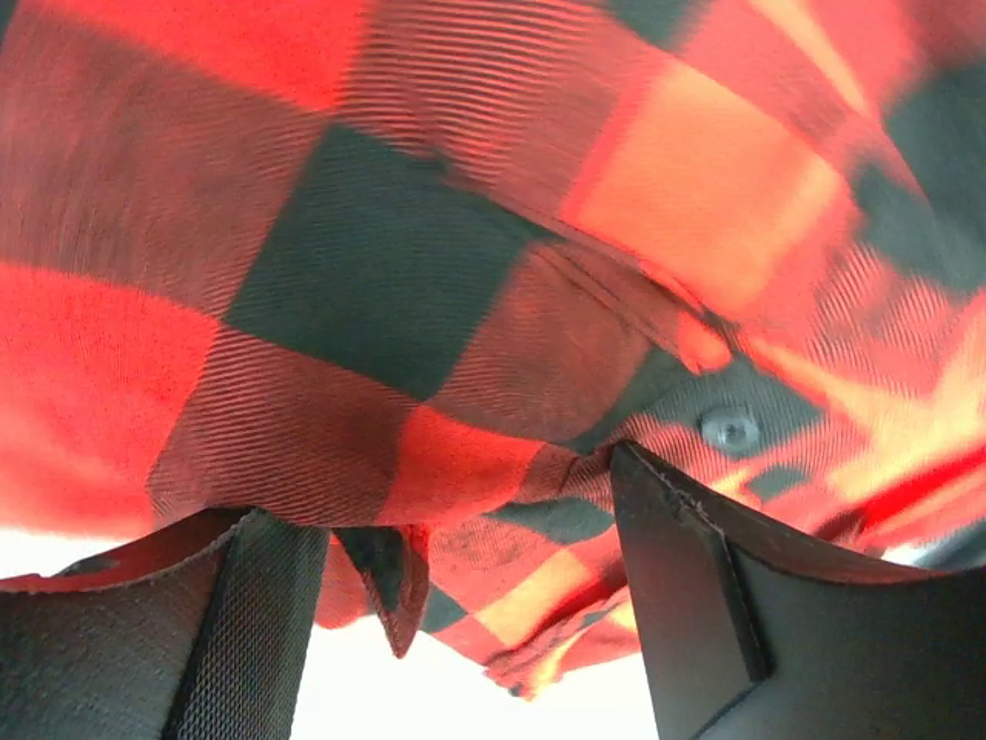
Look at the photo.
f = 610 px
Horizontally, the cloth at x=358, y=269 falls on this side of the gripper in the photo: left
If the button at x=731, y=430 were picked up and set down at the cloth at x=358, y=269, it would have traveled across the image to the left.
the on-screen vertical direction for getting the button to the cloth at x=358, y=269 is up
